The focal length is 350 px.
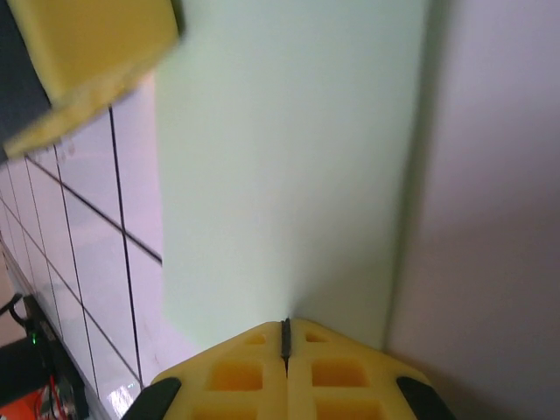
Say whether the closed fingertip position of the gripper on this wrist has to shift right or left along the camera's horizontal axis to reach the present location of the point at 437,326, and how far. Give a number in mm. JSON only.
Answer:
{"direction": "right", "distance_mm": 28}

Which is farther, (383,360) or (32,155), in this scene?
(32,155)

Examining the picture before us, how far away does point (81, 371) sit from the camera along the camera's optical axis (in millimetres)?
338

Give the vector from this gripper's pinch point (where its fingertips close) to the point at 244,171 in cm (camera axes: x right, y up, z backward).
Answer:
(-1.2, 4.6, -0.3)

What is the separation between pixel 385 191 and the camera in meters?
0.068

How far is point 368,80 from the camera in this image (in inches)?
2.55

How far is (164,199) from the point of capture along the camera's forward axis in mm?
133

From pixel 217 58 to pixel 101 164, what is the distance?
10.8 cm

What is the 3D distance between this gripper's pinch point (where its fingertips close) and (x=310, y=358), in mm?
23

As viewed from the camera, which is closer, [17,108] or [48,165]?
[17,108]

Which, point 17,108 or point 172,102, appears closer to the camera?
point 17,108

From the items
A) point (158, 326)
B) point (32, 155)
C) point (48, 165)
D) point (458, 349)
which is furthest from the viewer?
point (32, 155)

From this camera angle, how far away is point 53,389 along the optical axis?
0.388 metres

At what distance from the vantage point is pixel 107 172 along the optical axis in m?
0.168

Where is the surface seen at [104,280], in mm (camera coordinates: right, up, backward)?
(-108, -41, -212)

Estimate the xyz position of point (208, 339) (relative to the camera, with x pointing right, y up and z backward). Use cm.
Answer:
(-2.7, -4.8, -13.2)

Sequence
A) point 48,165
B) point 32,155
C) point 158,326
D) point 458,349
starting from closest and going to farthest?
point 458,349 → point 158,326 → point 48,165 → point 32,155

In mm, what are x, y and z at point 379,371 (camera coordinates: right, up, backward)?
(19, -30, -65)

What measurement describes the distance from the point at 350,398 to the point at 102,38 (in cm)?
9.6

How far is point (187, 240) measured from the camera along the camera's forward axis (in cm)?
12.7

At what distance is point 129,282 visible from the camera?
180 millimetres

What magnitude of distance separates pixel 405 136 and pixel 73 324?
0.349 metres

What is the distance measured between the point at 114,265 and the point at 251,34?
156 millimetres

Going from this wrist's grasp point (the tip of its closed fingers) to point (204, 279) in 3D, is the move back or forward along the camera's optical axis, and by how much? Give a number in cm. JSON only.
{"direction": "forward", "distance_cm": 3.2}

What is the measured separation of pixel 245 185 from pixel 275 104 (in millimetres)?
25

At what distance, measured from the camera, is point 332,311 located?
0.084 meters

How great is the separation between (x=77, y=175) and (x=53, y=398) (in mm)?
332
